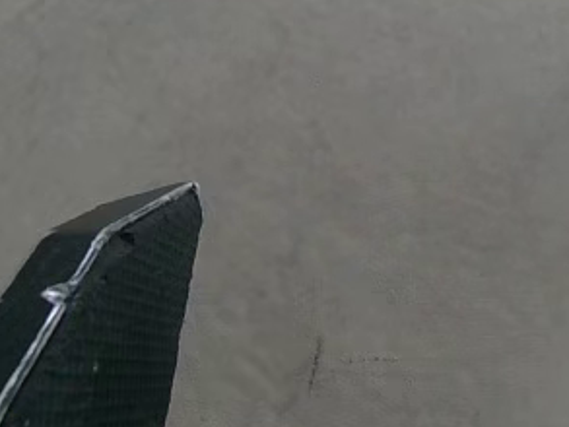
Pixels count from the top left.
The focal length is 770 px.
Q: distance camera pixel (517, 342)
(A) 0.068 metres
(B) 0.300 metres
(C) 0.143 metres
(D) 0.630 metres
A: (C)
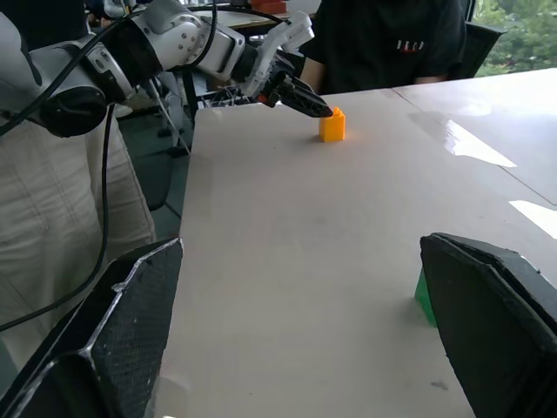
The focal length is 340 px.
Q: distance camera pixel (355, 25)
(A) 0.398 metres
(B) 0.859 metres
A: (B)
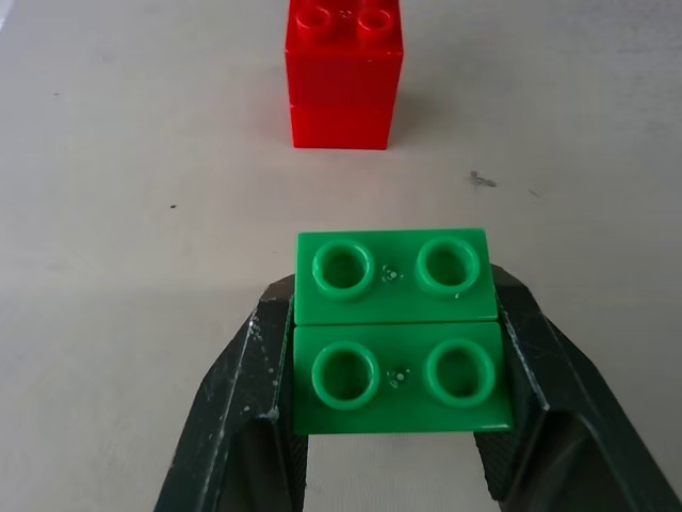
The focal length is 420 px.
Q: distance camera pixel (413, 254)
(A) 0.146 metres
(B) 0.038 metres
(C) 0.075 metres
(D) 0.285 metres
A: (C)
